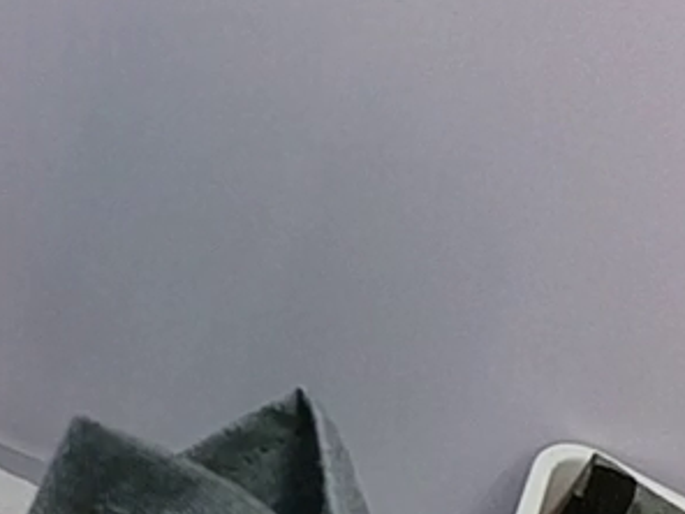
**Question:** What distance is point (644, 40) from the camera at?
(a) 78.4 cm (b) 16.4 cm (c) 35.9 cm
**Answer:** c

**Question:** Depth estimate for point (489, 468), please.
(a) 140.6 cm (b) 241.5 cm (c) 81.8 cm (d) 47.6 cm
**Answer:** d

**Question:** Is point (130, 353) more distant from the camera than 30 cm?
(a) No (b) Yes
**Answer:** b

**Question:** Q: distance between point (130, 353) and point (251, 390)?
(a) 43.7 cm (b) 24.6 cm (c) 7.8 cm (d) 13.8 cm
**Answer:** c

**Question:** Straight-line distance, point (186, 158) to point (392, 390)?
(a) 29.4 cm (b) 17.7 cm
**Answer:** b

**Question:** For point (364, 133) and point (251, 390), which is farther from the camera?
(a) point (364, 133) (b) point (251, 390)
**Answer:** b

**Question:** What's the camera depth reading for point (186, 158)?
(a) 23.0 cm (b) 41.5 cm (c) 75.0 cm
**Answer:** b

